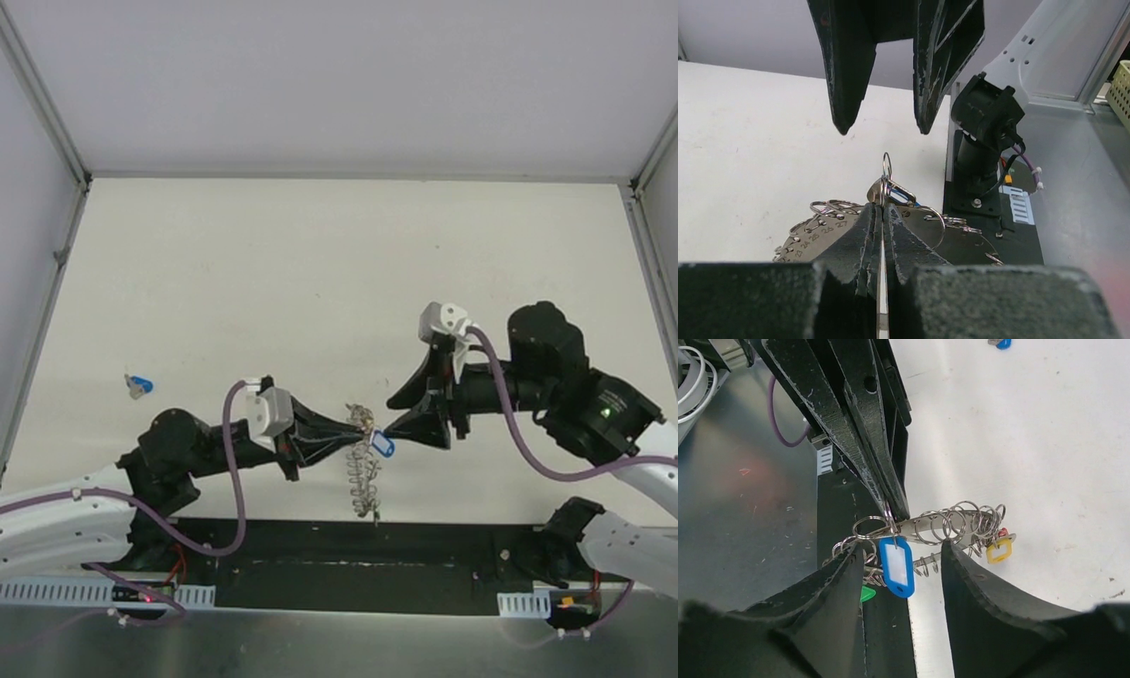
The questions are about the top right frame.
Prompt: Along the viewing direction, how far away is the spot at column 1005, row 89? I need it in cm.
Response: around 39.9 cm

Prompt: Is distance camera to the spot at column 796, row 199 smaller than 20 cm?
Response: no

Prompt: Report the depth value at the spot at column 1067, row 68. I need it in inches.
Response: around 26.2 in

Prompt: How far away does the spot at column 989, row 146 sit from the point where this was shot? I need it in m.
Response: around 0.432 m

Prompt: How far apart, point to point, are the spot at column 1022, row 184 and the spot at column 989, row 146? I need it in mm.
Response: around 112 mm

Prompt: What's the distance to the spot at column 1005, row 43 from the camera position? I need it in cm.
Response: around 66.0 cm

